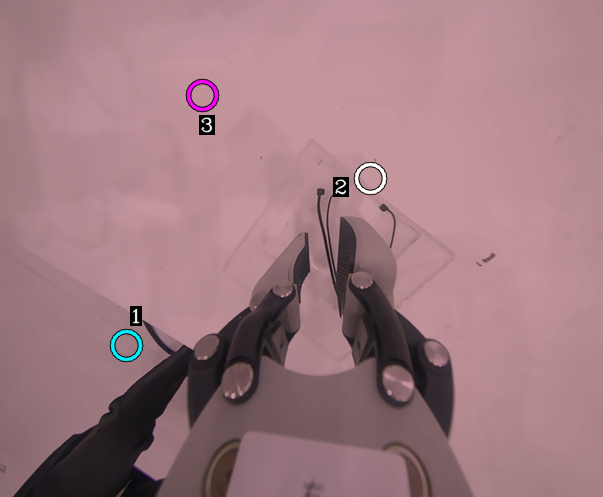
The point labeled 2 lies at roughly 138mm from the camera.
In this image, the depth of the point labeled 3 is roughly 143mm.
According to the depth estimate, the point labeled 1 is 1194mm from the camera.
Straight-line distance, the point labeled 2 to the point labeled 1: 1692mm.
